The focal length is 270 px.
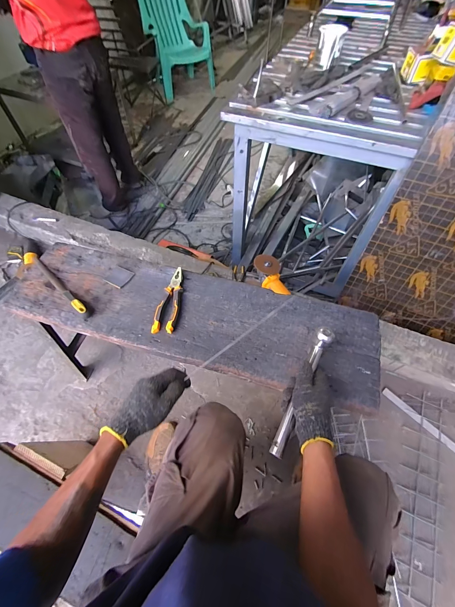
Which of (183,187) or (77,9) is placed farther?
(183,187)

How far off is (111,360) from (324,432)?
2.770ft

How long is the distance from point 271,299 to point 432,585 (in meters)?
0.852

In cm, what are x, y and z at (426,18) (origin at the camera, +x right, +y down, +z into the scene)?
(107.5, -153.7, 142.8)

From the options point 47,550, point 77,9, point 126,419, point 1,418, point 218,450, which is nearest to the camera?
point 47,550

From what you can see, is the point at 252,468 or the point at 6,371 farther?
the point at 6,371

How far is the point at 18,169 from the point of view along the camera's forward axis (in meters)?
1.909

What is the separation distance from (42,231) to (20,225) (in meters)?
0.142

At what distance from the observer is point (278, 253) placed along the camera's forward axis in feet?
5.310

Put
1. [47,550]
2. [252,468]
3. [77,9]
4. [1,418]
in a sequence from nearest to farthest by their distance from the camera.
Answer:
[47,550]
[252,468]
[1,418]
[77,9]

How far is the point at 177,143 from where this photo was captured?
97.07 inches

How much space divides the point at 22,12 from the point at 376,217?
5.150 ft

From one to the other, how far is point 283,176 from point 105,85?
122.7cm

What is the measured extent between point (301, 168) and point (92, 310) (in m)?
1.796

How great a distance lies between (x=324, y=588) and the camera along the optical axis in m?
0.307

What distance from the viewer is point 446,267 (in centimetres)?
87.2

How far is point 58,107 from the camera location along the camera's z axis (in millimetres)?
1369

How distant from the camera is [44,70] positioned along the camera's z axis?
4.004 ft

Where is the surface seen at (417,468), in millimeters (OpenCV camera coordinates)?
(591, 514, 824)

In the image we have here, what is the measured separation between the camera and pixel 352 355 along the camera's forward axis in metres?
0.612

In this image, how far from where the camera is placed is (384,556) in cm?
37.4

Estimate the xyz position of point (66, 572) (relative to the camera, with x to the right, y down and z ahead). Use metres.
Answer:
(-0.204, 0.342, 0.336)

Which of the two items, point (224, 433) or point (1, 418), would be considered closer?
point (224, 433)
